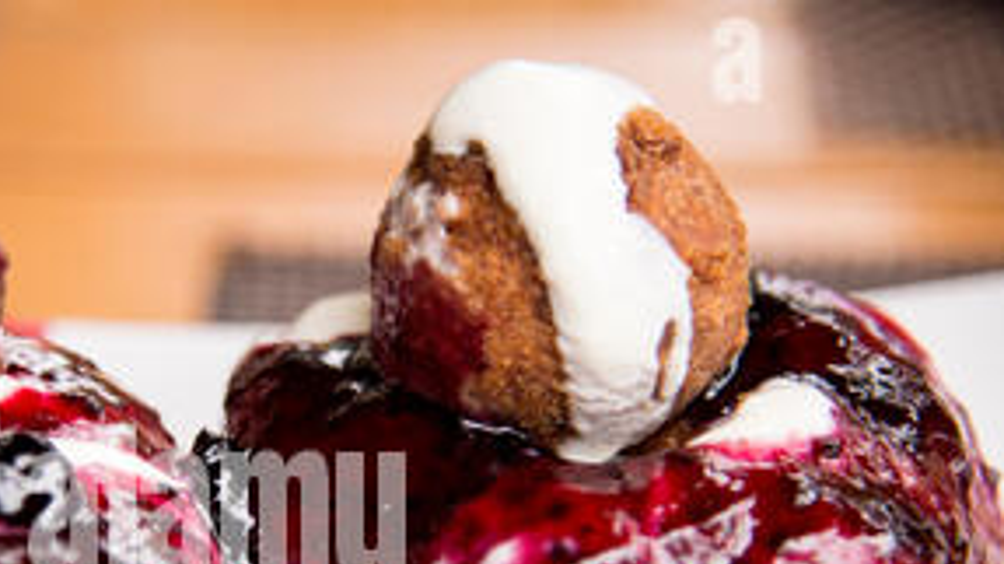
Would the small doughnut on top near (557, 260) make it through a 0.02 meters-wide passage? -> No.
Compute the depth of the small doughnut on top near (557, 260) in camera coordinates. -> 0.228 meters.
